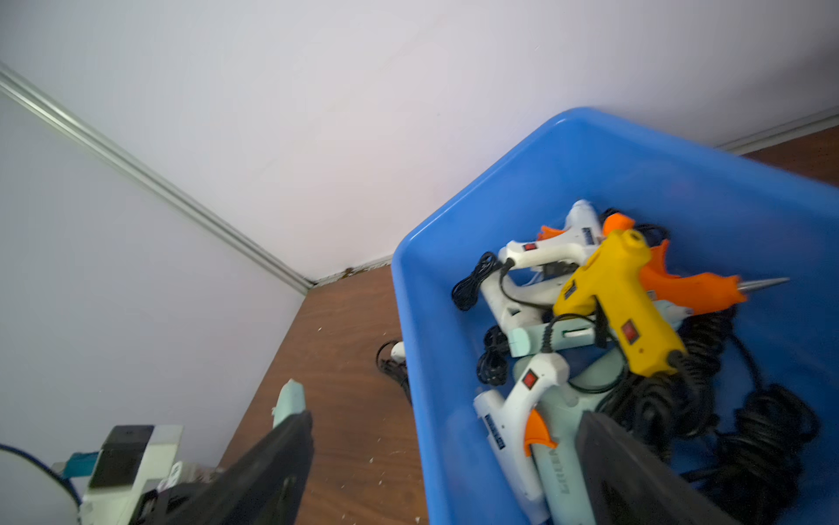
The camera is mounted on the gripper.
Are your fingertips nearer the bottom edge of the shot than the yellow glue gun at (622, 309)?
yes
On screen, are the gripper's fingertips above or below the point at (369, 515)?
above
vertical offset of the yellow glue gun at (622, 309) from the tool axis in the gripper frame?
0.041 metres down
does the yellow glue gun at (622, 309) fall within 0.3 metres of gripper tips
yes
